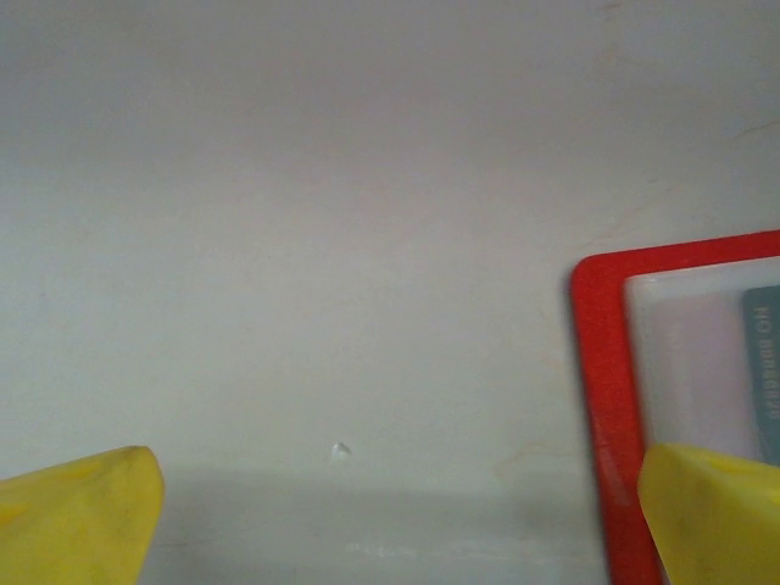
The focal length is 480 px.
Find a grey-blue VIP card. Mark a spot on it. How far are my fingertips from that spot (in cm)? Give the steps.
Where the fingertips would meet: at (398, 470), depth: about 9.4 cm
Grey-blue VIP card: at (759, 301), depth: about 11.5 cm
Forward = object depth - fingertip depth = 11.5 - 9.4 = 2.1 cm
Right of the fingertips: about 8.8 cm
Down from the fingertips: about -3.2 cm
Straight-line distance = sqrt(forward^2 + right^2 + down^2) = sqrt(2.1^2 + 8.8^2 + (-3.2)^2) = 9.6 cm
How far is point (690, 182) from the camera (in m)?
0.118
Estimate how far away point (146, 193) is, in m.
0.126
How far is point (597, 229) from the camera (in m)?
0.119
